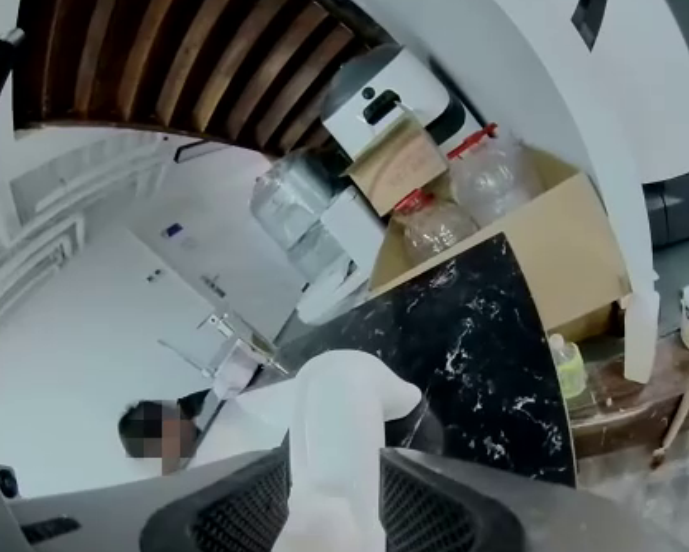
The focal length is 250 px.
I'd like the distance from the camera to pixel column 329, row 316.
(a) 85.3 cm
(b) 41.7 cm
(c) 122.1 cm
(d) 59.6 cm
c
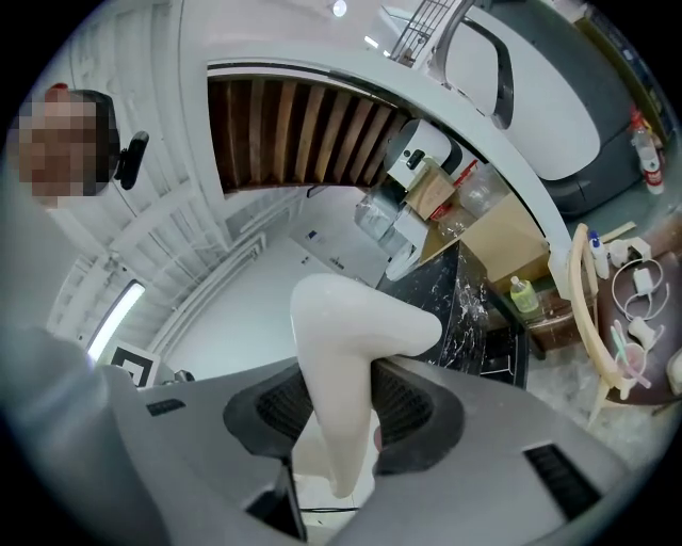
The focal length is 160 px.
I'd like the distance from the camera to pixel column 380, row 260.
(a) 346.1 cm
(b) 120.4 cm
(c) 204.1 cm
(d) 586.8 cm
a
